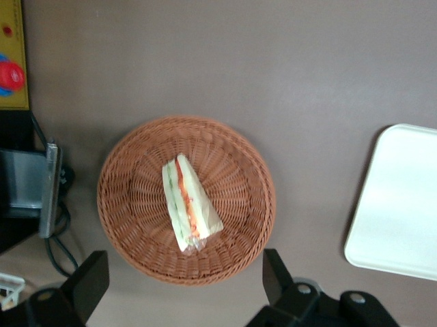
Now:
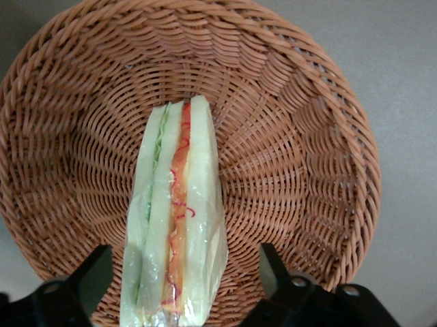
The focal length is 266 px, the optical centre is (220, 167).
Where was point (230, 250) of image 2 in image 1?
[223, 222]
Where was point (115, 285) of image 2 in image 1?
[173, 263]
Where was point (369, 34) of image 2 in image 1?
[240, 102]
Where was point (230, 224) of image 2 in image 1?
[217, 208]
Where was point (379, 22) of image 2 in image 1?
[242, 97]
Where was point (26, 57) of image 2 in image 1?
[107, 166]
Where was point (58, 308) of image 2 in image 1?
on the gripper
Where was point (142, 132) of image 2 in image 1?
[160, 180]
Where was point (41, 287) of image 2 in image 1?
on the gripper
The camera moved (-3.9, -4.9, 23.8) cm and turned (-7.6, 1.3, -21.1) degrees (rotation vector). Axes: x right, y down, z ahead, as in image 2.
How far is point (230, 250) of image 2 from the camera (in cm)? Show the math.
Match in image 1: (223, 222)
Lens distortion: small
Without the rotation = (223, 222) rotated by (7.6, -1.3, 21.1) degrees = (204, 183)
Disparity in y = 183 - 250 = -67 px
Pixels from centre = 183 - 167 = 16 px
Depth = (focal length * move down - pixels from centre * move ahead) / disparity = (266 * (-4.9) - 16 * 23.8) / (-67) = (-1303.4 - 380.8) / (-67) = -1684.2 / (-67) = 25.1 cm
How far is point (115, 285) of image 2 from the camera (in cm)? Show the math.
Match in image 1: (173, 263)
Lens distortion: small
Without the rotation = (173, 263) rotated by (7.6, -1.3, 21.1) degrees = (144, 202)
Disparity in y = 202 - 285 = -83 px
Pixels from centre = 202 - 167 = 35 px
Depth = (focal length * move down - pixels from centre * move ahead) / disparity = (266 * (-4.9) - 35 * 23.8) / (-83) = (-1303.4 - 833) / (-83) = -2136.4 / (-83) = 25.7 cm
